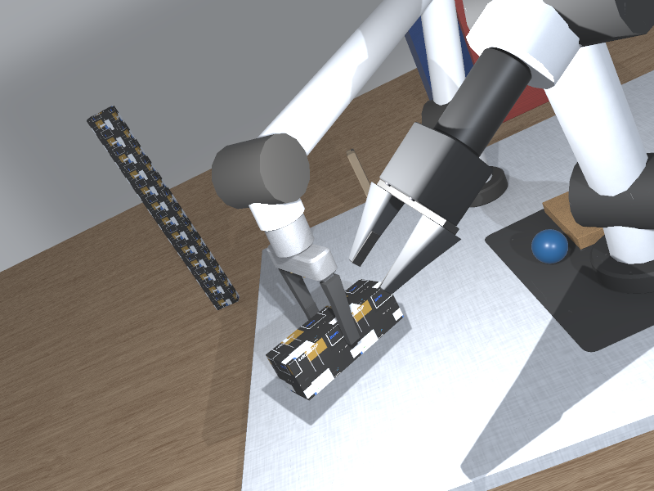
Q: How far off is point 405,304 from whoever took this picture?
A: Roughly 103.4cm.
Q: Camera-to-box @ 328,343 range?
A: It's 81.8cm away.
Q: Depth estimate for the ball @ 549,246, please.
A: Roughly 90.9cm from the viewpoint.
Q: Depth estimate for point 414,385, please.
A: Close to 85.7cm.
